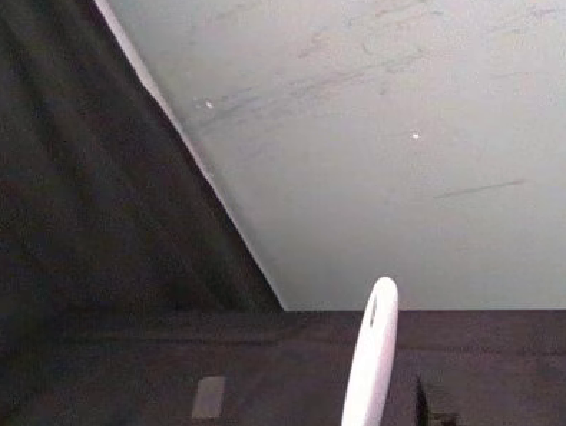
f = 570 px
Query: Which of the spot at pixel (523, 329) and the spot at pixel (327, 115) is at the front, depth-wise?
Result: the spot at pixel (523, 329)
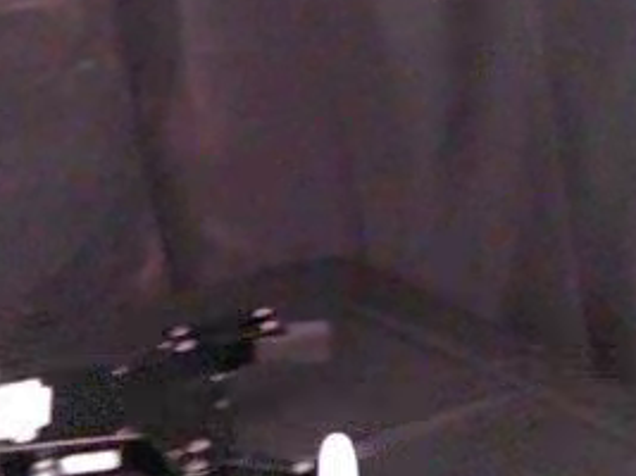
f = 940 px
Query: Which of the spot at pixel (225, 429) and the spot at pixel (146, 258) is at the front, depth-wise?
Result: the spot at pixel (225, 429)
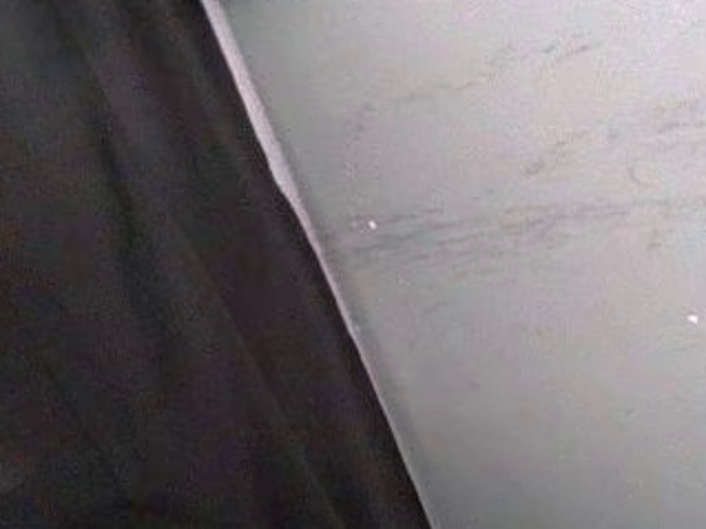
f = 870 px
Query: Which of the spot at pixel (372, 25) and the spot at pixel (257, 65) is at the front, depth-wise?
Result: the spot at pixel (372, 25)
